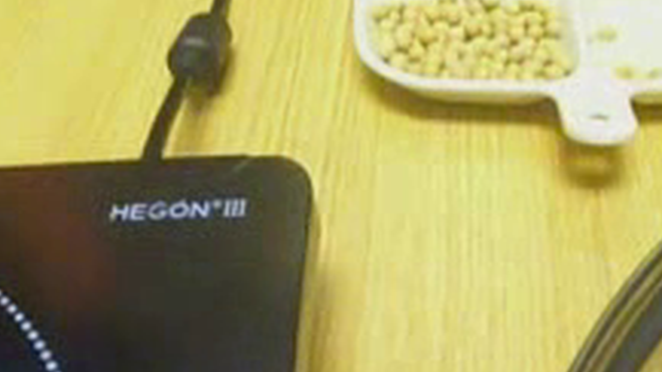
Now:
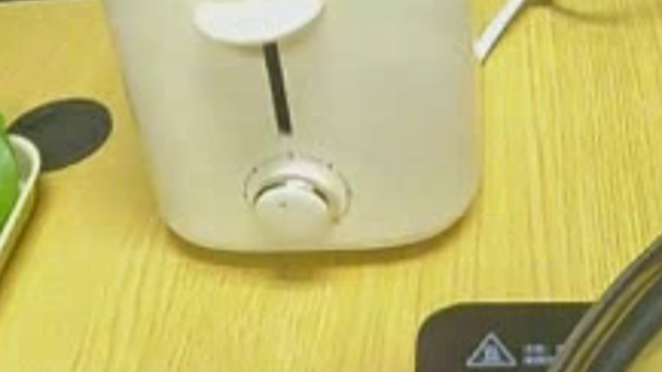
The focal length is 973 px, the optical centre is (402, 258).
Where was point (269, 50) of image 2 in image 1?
out of view
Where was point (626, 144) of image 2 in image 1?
out of view
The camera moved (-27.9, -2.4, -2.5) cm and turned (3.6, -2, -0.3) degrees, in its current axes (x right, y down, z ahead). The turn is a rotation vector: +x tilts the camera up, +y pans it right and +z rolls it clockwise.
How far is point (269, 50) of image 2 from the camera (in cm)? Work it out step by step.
Match in image 1: out of view, so can't triangulate
Estimated depth: about 28.1 cm
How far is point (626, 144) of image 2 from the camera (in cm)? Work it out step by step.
Match in image 1: out of view, so can't triangulate
Estimated depth: about 39.7 cm
